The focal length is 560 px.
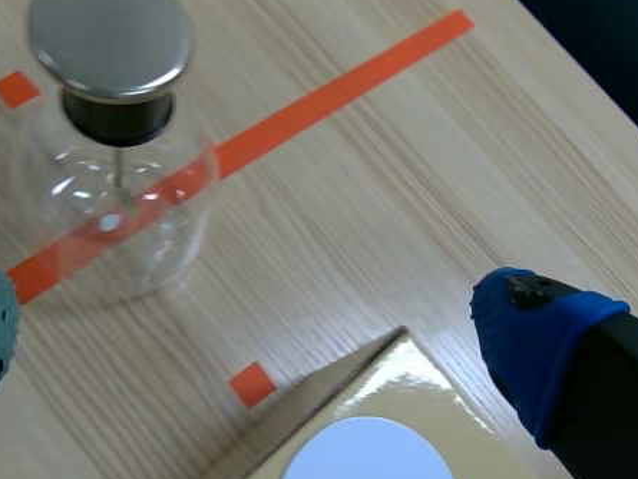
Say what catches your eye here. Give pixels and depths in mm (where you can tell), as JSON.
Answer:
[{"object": "thin rod", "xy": [119, 165]}, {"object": "box", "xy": [406, 373], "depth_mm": 210}, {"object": "flask", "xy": [119, 210], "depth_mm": 313}]

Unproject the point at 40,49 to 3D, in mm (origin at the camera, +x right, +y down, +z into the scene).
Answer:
(-82, -56, 166)

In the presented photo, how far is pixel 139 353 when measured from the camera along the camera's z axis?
0.29 meters

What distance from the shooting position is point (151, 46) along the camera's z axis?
17.7 centimetres

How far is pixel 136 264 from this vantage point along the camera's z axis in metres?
0.30

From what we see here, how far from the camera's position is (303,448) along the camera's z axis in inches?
7.42

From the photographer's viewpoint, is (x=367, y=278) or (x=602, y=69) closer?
(x=367, y=278)

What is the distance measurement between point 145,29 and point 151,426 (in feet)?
0.62

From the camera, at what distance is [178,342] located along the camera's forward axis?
29.5cm

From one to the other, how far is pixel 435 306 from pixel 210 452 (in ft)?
0.53

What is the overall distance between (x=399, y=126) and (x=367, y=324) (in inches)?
5.84

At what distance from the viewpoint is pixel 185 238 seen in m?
0.32

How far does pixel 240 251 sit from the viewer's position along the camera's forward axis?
1.069 feet

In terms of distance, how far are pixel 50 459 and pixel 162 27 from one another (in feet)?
0.66

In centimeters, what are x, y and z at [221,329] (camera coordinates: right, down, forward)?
(-5.3, 4.9, 30.4)

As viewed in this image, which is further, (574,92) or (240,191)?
(574,92)

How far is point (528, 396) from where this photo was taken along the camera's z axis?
94mm

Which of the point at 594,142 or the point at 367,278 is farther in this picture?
the point at 594,142
